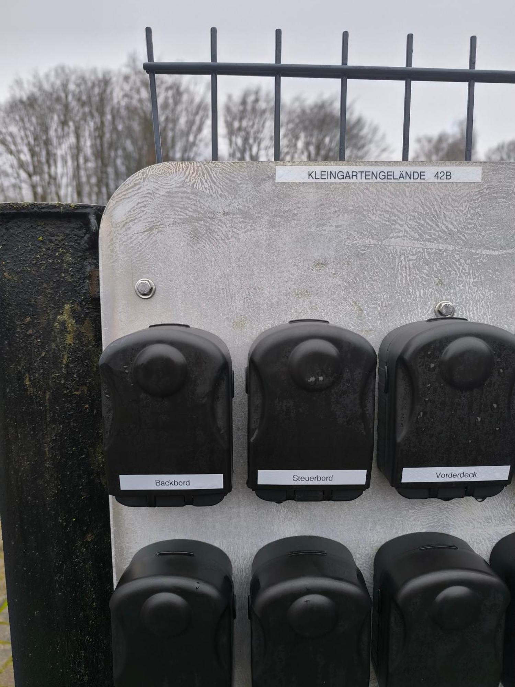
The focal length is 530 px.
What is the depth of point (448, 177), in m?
0.410
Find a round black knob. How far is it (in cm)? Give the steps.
Location: (467, 362)
Opposite edges: (447, 382), (486, 342)
Apparent size = √((486 − 447)² + (382 − 342)²) = 56 px
Real size ≈ 3.8 cm
Distance = focal length × real size / apparent size = 530 × 3.8 / 56 = 36.0 cm
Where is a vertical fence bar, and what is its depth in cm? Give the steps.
Location: (153, 97)
Opposite edges: (147, 26), (158, 160)
Apparent size = √((158 − 147)² + (160 − 26)²) = 134 px
Real size ≈ 11.4 cm
Distance = focal length × real size / apparent size = 530 × 11.4 / 134 = 45.1 cm
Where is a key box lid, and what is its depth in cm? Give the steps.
Location: (310, 412)
Opposite edges: (307, 500), (313, 320)
Apparent size = √((313 − 307)² + (500 − 320)²) = 180 px
Real size ≈ 12.5 cm
Distance = focal length × real size / apparent size = 530 × 12.5 / 180 = 36.8 cm
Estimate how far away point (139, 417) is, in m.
0.359
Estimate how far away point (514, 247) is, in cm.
42.0
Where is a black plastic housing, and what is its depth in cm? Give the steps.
Location: (168, 416)
Opposite edges: (164, 324), (171, 504)
Apparent size = √((171 − 164)² + (504 − 324)²) = 180 px
Real size ≈ 12.4 cm
Distance = focal length × real size / apparent size = 530 × 12.4 / 180 = 36.5 cm
